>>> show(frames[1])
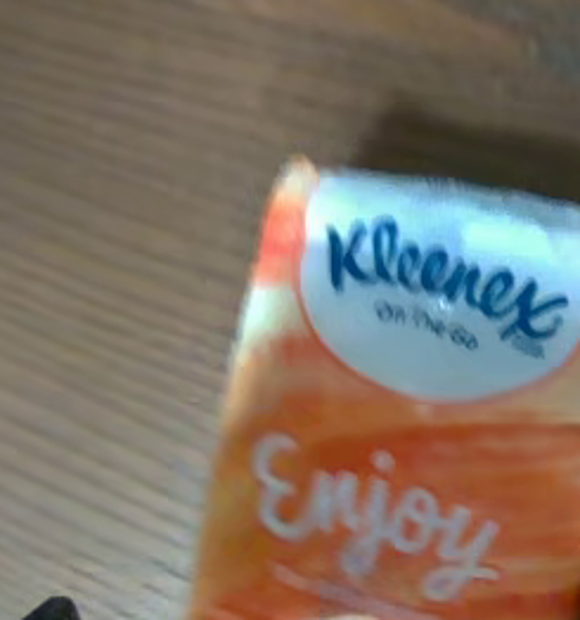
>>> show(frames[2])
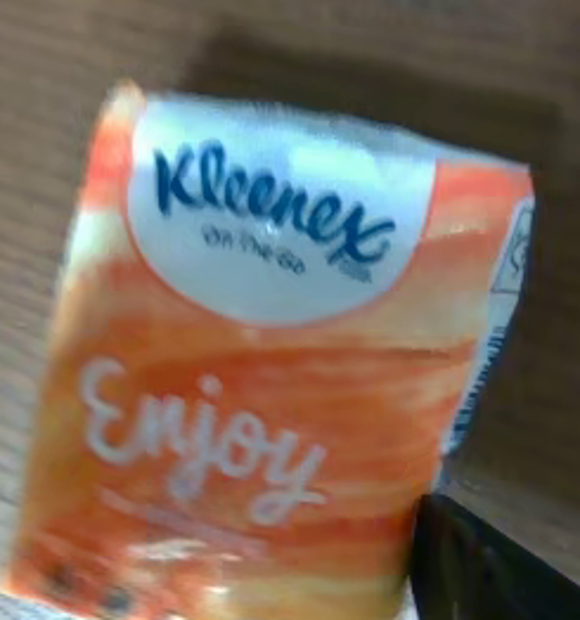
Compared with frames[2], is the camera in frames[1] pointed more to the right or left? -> left
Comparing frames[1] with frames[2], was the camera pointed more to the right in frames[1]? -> no
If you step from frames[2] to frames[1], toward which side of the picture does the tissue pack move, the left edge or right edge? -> right edge
